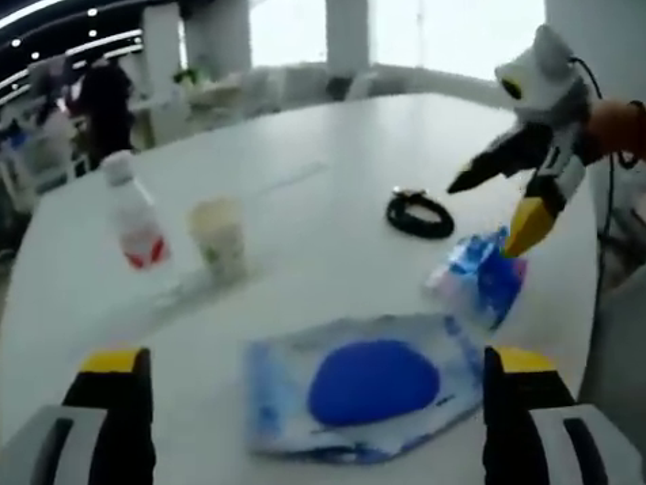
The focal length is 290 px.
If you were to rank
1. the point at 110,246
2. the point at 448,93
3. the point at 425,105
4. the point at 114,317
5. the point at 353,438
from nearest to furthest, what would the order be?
1. the point at 353,438
2. the point at 114,317
3. the point at 110,246
4. the point at 425,105
5. the point at 448,93

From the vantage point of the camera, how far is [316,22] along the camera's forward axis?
8.923 ft

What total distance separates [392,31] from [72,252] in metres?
2.960

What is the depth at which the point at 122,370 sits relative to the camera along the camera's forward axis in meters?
0.070

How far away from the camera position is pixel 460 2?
1.560 meters

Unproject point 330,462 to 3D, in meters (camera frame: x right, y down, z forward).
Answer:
(0.007, 0.163, 0.168)

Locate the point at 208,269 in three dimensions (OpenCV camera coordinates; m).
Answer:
(-0.139, 0.034, 0.330)

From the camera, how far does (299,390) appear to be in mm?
209

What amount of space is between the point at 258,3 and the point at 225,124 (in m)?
2.528

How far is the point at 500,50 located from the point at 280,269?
8.046 ft

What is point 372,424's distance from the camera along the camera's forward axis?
18.9cm

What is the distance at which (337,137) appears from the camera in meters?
0.797

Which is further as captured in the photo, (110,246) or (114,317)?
(110,246)

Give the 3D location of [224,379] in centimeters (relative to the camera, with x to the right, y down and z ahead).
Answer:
(-8.7, 12.3, 22.6)

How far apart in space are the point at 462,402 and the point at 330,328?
13.8cm

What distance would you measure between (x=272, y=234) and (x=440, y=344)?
0.882 feet

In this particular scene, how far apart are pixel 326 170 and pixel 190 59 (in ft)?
19.008

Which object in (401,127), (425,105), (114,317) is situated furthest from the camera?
(425,105)

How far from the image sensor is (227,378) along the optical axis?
0.228 m

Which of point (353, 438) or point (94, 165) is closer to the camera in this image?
point (353, 438)

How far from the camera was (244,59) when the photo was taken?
3900mm

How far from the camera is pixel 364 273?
0.340 meters

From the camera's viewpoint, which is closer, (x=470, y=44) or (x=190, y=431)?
(x=190, y=431)
